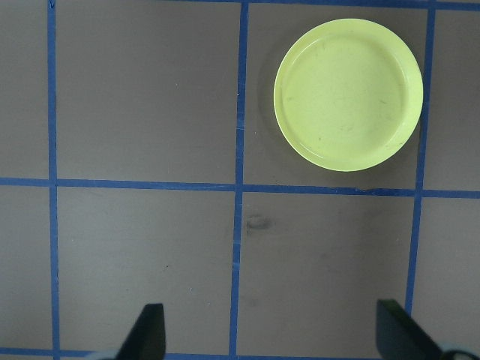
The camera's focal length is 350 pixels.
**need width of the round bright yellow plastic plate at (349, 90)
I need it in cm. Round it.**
Roughly 18 cm

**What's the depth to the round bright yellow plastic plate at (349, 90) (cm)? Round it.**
Roughly 44 cm

